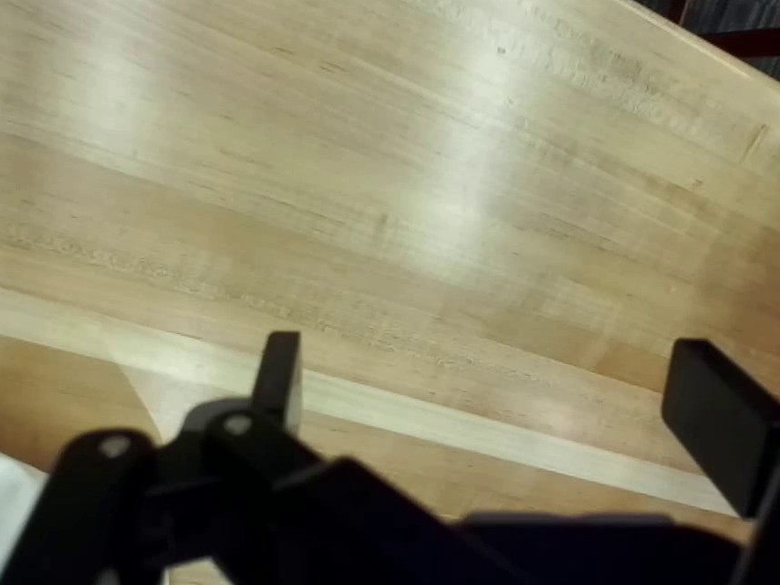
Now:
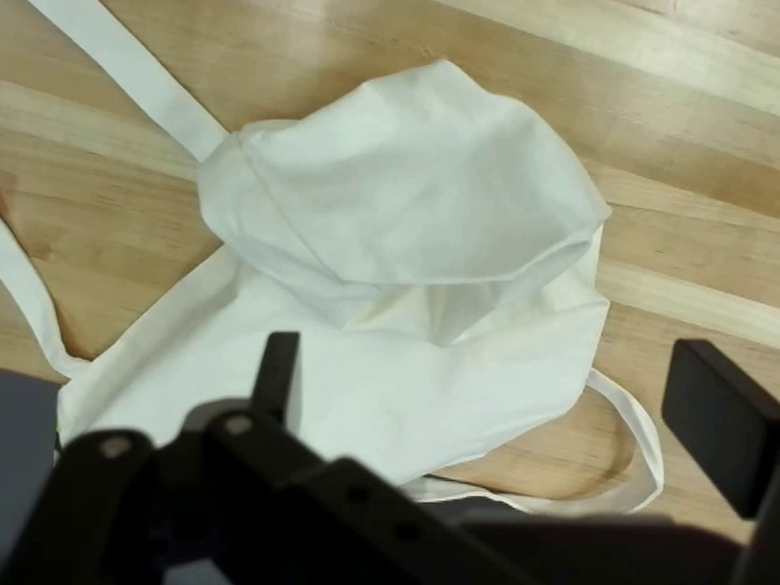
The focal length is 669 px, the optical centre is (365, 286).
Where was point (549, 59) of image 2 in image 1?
[100, 374]
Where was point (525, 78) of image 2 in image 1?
[80, 390]
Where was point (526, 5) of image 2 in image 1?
[69, 332]
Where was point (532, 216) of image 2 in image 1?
out of view
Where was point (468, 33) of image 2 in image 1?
[13, 354]
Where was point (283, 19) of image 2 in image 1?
out of view
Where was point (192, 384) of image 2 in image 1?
out of view
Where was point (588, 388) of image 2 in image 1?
out of view
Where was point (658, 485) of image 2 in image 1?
out of view
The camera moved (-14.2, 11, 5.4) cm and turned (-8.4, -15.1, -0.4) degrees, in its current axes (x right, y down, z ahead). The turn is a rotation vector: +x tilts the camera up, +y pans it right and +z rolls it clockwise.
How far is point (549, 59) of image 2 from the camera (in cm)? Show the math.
Same point in image 1: (100, 374)
Lens distortion: small
Without the rotation = (100, 374) rotated by (8.4, 15.1, 0.4) degrees = (290, 271)
Parallax in x = 290 − 549 = -259 px
Pixels from centre = 290 − 365 = -75 px
Depth = (focal length × move right − pixels from centre × move ahead) ÷ parallax = (669 × (-14.2) − (-75) × 5.4) ÷ (-259) = (-9499.8 − (-405)) ÷ (-259) = -9094.8 ÷ (-259) = 35.1 cm
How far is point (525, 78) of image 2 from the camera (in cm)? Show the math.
Same point in image 1: (80, 390)
Lens distortion: small
Without the rotation = (80, 390) rotated by (8.4, 15.1, 0.4) degrees = (273, 286)
Parallax in x = 273 − 525 = -252 px
Pixels from centre = 273 − 365 = -92 px
Depth = (focal length × move right − pixels from centre × move ahead) ÷ parallax = (669 × (-14.2) − (-92) × 5.4) ÷ (-252) = (-9499.8 − (-496.8)) ÷ (-252) = -9003 ÷ (-252) = 35.7 cm
